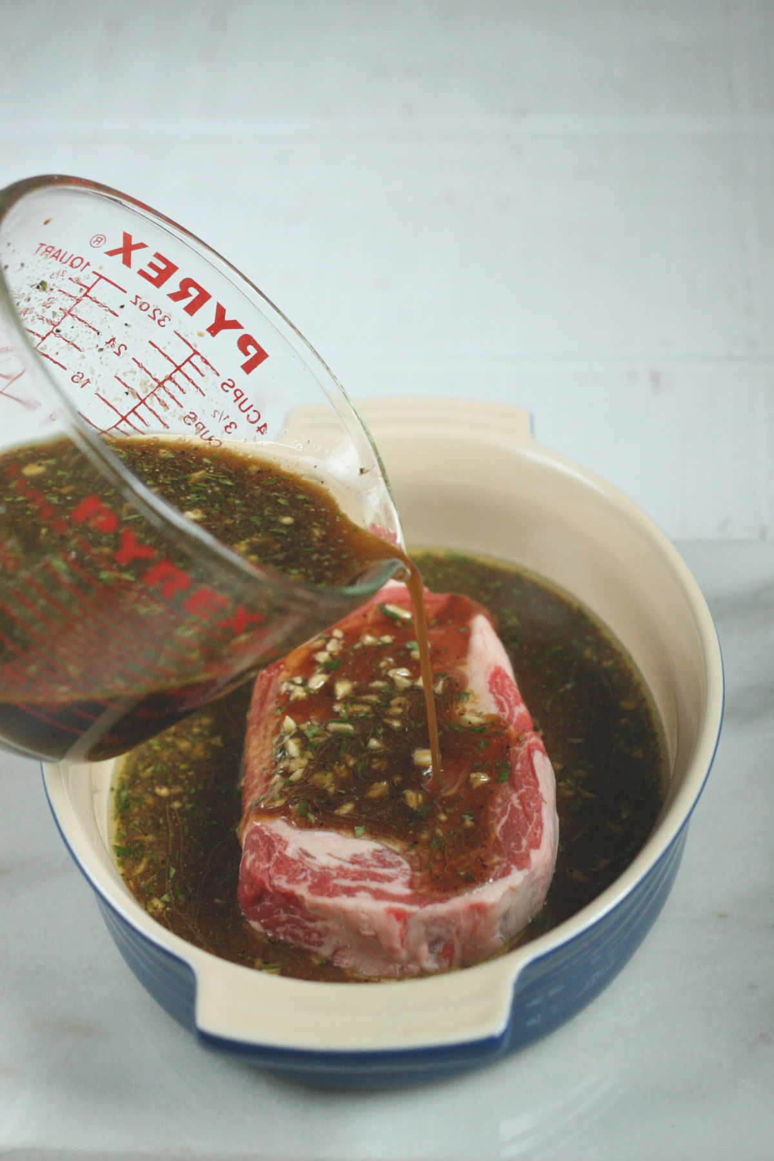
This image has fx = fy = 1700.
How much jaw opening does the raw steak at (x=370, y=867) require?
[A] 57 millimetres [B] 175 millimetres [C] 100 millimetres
C
